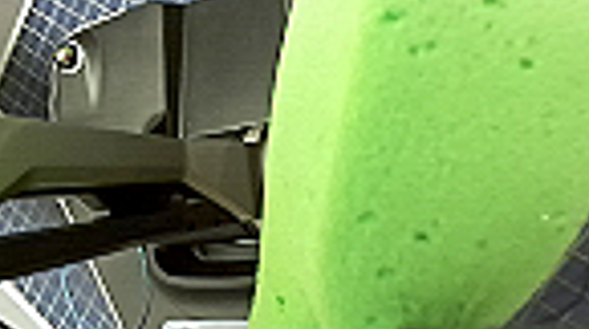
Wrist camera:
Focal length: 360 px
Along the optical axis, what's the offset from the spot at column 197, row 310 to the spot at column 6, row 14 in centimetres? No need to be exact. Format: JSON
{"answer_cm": 53}
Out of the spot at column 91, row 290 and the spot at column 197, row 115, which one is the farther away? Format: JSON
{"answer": "spot at column 91, row 290"}
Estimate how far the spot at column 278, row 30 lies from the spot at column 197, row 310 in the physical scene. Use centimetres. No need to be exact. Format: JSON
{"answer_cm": 39}
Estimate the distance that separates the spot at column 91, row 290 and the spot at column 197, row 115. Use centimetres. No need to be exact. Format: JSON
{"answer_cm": 69}
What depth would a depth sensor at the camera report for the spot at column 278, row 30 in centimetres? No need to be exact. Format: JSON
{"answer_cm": 51}
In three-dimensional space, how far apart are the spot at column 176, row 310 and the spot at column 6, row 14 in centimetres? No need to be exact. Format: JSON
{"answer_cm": 102}
